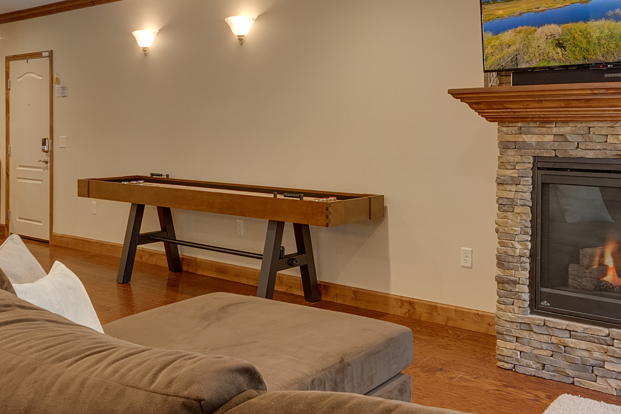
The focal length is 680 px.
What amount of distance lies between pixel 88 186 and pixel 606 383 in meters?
4.06

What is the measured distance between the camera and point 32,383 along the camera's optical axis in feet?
3.00

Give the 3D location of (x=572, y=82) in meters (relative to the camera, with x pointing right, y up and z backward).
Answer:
(1.24, 0.59, -3.10)

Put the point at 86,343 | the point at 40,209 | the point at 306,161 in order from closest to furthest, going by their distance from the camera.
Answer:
the point at 86,343 → the point at 306,161 → the point at 40,209

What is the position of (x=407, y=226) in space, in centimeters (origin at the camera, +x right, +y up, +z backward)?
(62, -11, -430)

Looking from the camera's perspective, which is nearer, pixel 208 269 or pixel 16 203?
pixel 208 269

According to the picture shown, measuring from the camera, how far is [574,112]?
303 cm

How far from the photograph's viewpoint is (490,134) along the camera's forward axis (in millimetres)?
3840

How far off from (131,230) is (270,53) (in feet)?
5.71

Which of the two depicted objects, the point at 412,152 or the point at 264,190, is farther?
the point at 264,190

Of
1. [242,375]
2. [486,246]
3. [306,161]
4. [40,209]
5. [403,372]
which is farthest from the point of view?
[40,209]

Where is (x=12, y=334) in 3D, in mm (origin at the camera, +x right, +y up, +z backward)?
(-437, -182, -1059)

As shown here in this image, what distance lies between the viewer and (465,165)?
3.97m

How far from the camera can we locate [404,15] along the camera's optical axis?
4133mm

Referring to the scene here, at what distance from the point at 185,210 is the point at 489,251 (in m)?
2.47

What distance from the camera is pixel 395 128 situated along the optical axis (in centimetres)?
428

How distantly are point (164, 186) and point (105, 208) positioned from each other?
151 centimetres

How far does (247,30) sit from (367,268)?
1.98 metres

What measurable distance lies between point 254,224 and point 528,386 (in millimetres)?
2542

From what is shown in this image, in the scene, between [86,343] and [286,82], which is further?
[286,82]

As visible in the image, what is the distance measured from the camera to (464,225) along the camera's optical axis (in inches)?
158

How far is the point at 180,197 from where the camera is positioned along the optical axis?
479cm

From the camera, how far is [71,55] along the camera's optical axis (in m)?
6.54
